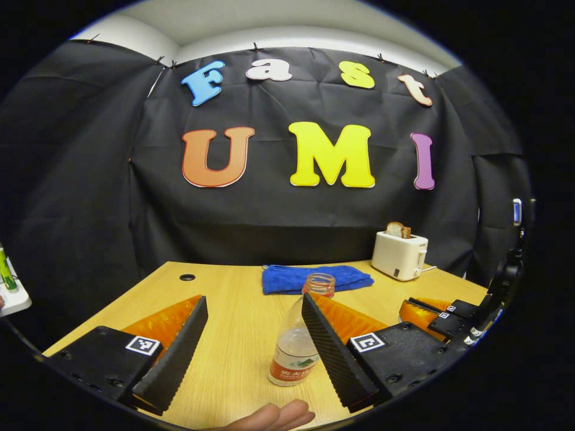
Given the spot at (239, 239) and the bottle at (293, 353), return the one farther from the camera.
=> It would be the spot at (239, 239).
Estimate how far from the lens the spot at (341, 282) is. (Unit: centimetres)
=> Maybe 46.8 cm.
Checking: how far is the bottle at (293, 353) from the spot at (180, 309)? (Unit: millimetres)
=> approx 117 mm
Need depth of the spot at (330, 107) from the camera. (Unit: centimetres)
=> It's about 61.1 cm away.
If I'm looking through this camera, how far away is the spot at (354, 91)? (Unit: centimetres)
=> Depth: 62.2 cm.
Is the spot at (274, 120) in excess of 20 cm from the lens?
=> yep
